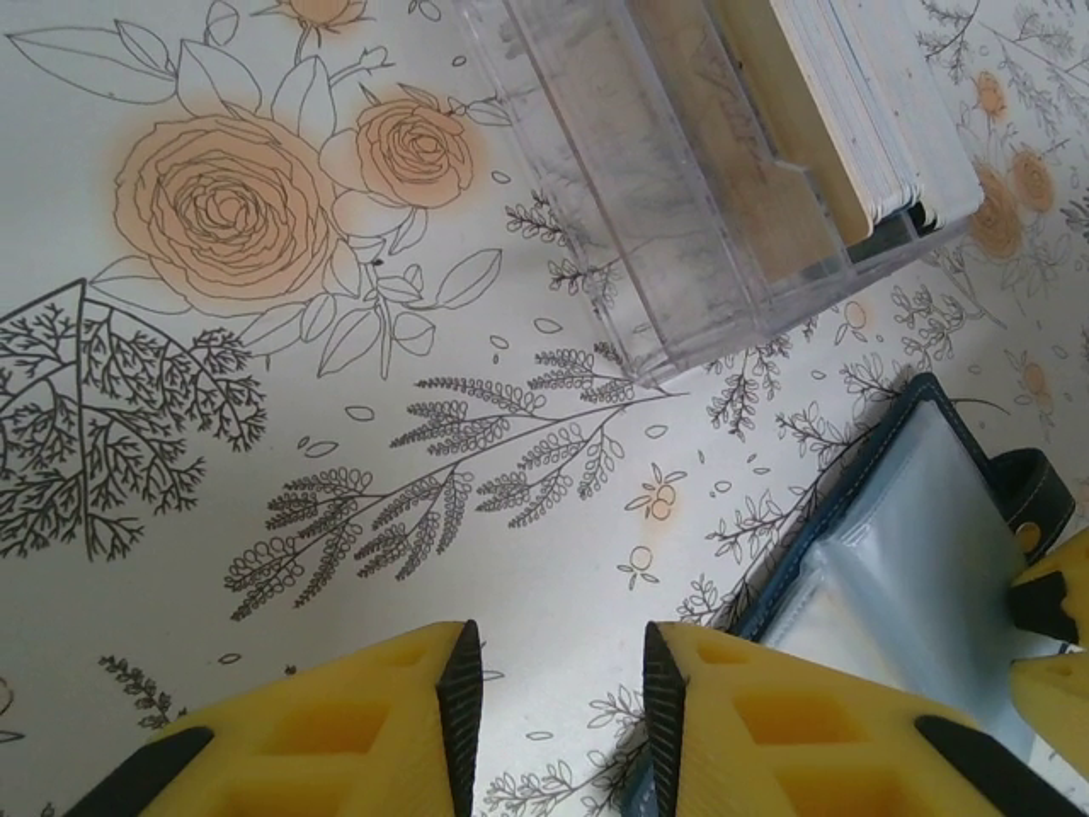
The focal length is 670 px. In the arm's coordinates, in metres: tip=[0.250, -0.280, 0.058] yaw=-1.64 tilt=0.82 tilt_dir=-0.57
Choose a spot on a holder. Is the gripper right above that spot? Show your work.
Holder: pixel (919, 545)
Where the gripper would land: (460, 631)
Gap right in the image ≈ 0.130 m
Gap up in the image ≈ 0.016 m
Image right, in the arm's axes = (cos(yaw), sin(yaw)) = (cos(-1.64), sin(-1.64)) = (-0.069, -0.998)
Image up, in the arm's axes = (-sin(yaw), cos(yaw)) = (0.998, -0.069)
Move = gap right × image right + gap up × image up = 0.130 × (-0.069, -0.998) + 0.016 × (0.998, -0.069) = (0.007, -0.131) m
New position = tip + move = (0.250, -0.280) + (0.007, -0.131) = (0.257, -0.411) m
Distance to move = √(0.007² + (-0.131)²) = 0.131 m
Lined up (within 0.02 m)? 0.131 ≥ 0.02, so no
